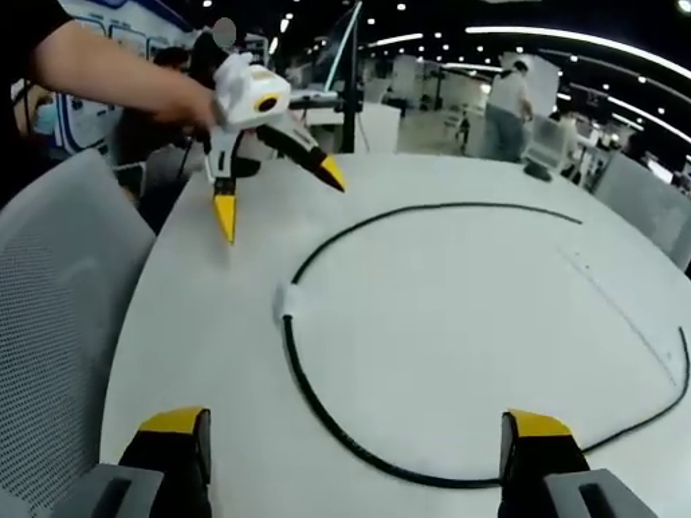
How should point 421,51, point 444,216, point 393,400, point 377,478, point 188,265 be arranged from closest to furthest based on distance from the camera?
point 377,478 → point 393,400 → point 188,265 → point 444,216 → point 421,51

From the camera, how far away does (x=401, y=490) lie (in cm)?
12.2

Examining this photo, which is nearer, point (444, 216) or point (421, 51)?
point (444, 216)

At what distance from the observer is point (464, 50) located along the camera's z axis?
428.5 centimetres

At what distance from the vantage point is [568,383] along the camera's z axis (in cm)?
17.4

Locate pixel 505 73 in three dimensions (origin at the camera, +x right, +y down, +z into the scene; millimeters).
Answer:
(2067, -2467, 2688)

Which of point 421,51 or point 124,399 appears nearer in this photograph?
point 124,399

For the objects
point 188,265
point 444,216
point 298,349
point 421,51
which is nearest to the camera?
point 298,349

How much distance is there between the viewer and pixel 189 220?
37.4cm

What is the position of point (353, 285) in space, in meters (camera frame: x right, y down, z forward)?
(0.008, 0.025, 0.272)

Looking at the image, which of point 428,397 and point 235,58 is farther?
point 235,58

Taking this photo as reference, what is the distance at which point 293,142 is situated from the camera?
1.081ft

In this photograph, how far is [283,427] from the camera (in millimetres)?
154

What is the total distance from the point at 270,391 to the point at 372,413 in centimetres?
7.1

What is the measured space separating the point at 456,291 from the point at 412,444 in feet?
0.537

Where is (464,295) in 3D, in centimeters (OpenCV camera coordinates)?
(12.0, 3.6, 26.6)

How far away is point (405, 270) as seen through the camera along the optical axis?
0.968ft

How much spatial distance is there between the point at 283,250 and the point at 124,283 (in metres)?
0.200

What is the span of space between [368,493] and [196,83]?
18.33 inches

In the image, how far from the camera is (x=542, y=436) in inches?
2.75

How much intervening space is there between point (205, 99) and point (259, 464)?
0.389 meters

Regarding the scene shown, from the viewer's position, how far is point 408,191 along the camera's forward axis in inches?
19.01

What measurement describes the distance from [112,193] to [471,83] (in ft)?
20.162
